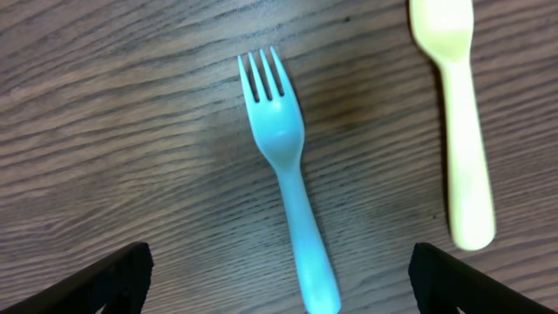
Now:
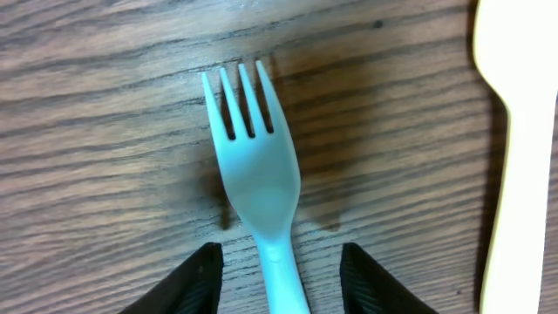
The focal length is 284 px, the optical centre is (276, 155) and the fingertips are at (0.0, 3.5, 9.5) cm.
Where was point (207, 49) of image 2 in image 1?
[239, 44]
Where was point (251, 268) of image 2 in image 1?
[276, 200]
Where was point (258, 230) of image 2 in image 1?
[277, 163]
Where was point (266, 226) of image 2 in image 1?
[282, 160]
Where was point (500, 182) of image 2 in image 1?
[446, 124]
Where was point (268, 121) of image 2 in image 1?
[280, 88]
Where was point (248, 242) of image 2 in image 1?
[271, 180]
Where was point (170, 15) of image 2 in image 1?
[215, 25]
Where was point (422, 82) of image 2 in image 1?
[382, 55]
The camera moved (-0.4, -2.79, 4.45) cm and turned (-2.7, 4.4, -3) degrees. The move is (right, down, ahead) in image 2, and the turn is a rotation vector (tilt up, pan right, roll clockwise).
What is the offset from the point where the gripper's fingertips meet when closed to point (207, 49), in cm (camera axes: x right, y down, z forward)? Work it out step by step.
In image 1: (239, 44)
Lens distortion: small
With the camera's turn undone = (239, 44) rotated by (2.7, -4.4, 3) degrees = (222, 24)
Parallax in y = 24 − 49 = -25 px
Pixels from centre = 24 − 155 = -131 px
Depth = (focal length × move down − pixels from centre × move ahead) ÷ parallax = (284 × (-2.79) − (-131) × 4.45) ÷ (-25) = (-792.36 − (-582.95)) ÷ (-25) = -209.41 ÷ (-25) = 8.4 cm
Right of the camera = (x − centre x) × depth ÷ focal length = (207 − 276) × 8.4 ÷ 284 = -2.0 cm
Down from the camera = (y − centre y) × depth ÷ focal length = (49 − 155) × 8.4 ÷ 284 = -3.1 cm
Offset = (right, down, depth) − fingertips = (-2.0, -3.1, 8.4) − (0.0, 3.5, 9.5) = (-2.0, -6.6, -1.1) cm
If I closed now, would that point be between the fingertips? no
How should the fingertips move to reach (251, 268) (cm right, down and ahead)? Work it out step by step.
In image 1: (276, 200)
Lens distortion: small
With the camera's turn undone = (276, 200) rotated by (2.7, -4.4, 3) degrees = (252, 186)
Parallax in y = 186 − 268 = -82 px
Pixels from centre = 186 − 155 = 31 px
Depth = (focal length × move down − pixels from centre × move ahead) ÷ parallax = (284 × (-2.79) − 31 × 4.45) ÷ (-82) = (-792.36 − 137.95) ÷ (-82) = -930.31 ÷ (-82) = 11.3 cm
Right of the camera = (x − centre x) × depth ÷ focal length = (251 − 276) × 11.3 ÷ 284 = -1.0 cm
Down from the camera = (y − centre y) × depth ÷ focal length = (268 − 155) × 11.3 ÷ 284 = 4.5 cm
Offset = (right, down, depth) − fingertips = (-1.0, 4.5, 11.3) − (0.0, 3.5, 9.5) = (-1.0, 1.0, 1.8) cm
If I closed now, would that point be between the fingertips? maybe
